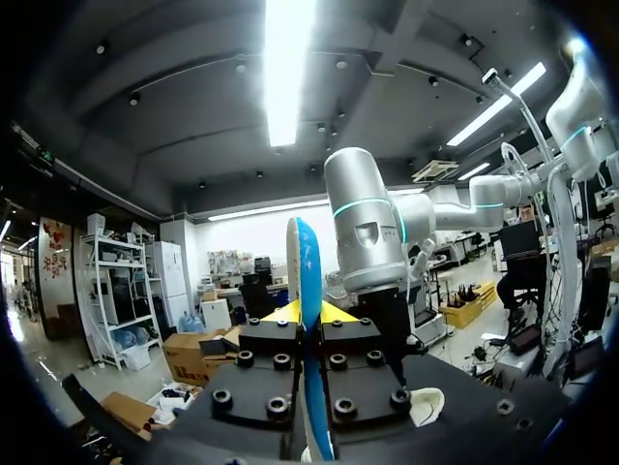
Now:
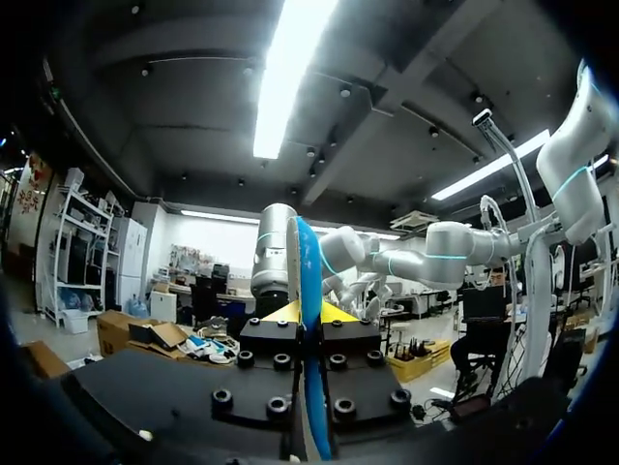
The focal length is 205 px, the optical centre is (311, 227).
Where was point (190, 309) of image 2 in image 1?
[242, 309]
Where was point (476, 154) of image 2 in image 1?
[478, 94]
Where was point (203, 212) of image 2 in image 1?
[230, 213]
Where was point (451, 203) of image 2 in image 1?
[465, 146]
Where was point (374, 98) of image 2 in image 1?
[371, 63]
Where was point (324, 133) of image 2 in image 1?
[331, 106]
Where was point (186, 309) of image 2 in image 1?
[238, 310]
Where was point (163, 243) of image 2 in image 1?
[199, 254]
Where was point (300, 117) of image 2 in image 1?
[302, 98]
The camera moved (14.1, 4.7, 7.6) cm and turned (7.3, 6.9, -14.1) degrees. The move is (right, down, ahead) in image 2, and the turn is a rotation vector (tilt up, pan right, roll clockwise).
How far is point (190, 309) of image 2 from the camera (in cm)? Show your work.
Match in image 1: (242, 309)
Lens distortion: too large to triangulate
Depth by eye ≈ 343.2 cm
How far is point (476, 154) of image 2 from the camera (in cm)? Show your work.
Match in image 1: (478, 94)
Lens distortion: too large to triangulate
Depth by eye ≈ 288.0 cm
